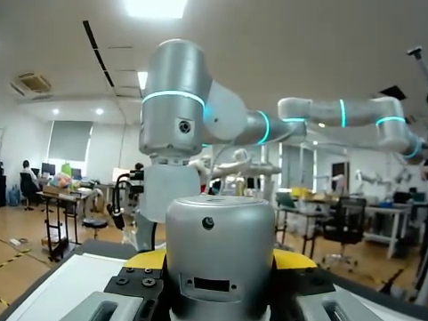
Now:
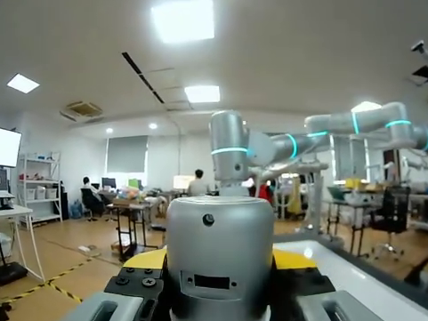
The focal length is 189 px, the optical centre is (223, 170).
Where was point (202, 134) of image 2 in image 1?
hidden
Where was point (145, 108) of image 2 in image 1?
[94, 91]
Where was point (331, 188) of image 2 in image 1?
[280, 195]
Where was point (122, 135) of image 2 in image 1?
[68, 118]
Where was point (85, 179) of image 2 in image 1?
[25, 162]
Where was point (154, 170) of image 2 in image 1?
[94, 160]
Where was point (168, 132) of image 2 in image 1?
[114, 119]
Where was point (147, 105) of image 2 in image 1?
[97, 87]
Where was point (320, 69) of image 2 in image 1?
[285, 73]
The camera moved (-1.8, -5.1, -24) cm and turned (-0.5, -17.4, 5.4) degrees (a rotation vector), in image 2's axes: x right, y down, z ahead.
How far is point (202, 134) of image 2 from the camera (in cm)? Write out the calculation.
Match in image 1: hidden, so can't triangulate
Depth ≈ 500.7 cm
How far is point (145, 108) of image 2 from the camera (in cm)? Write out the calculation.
Match in image 1: (94, 91)
Lens distortion: too large to triangulate
Depth ≈ 379.7 cm
